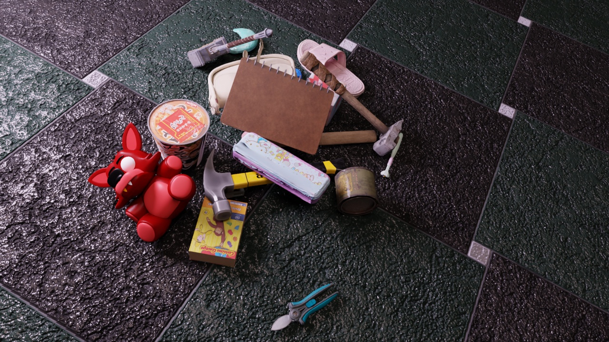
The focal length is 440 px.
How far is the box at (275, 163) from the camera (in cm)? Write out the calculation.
Edges: (238, 141), (323, 192)
Physical size ≈ 21.0 cm
Apparent size = √((323 − 238)² + (192 − 141)²) = 99 px
Distance from the camera = focal length × physical size / apparent size = 440 × 21.0 / 99 = 93.3 cm
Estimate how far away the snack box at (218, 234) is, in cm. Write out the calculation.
Edges: (230, 200), (216, 264)
Physical size ≈ 13.2 cm
Apparent size = √((230 − 216)² + (264 − 200)²) = 66 px
Distance from the camera = focal length × physical size / apparent size = 440 × 13.2 / 66 = 88.0 cm
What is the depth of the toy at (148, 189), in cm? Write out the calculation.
Edges: (93, 172), (168, 228)
Physical size ≈ 18.4 cm
Apparent size = √((168 − 93)² + (228 − 172)²) = 94 px
Distance from the camera = focal length × physical size / apparent size = 440 × 18.4 / 94 = 86.1 cm
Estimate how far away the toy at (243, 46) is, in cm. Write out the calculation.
Edges: (230, 48), (254, 47)
Physical size ≈ 6.9 cm
Apparent size = √((254 − 230)² + (48 − 47)²) = 24 px
Distance from the camera = focal length × physical size / apparent size = 440 × 6.9 / 24 = 126.5 cm
